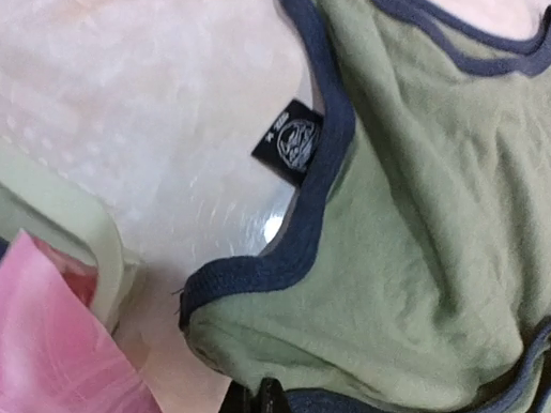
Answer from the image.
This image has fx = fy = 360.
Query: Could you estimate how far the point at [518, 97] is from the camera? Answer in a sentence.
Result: It's about 199 mm away.
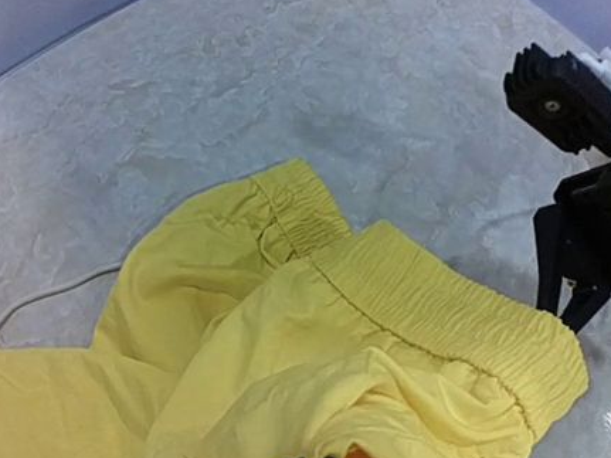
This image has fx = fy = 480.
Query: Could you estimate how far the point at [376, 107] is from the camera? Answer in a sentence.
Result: It's about 455 mm away.
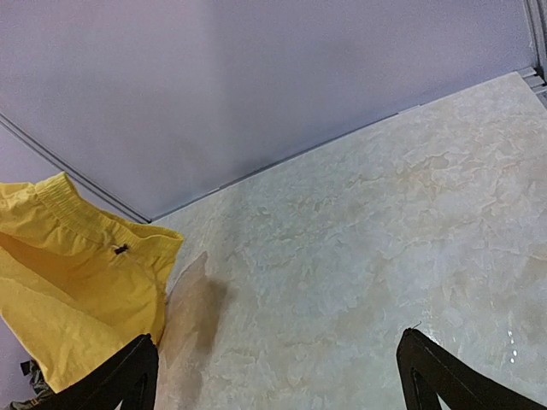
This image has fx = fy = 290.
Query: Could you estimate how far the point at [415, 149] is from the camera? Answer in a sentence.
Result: It's about 390 mm away.
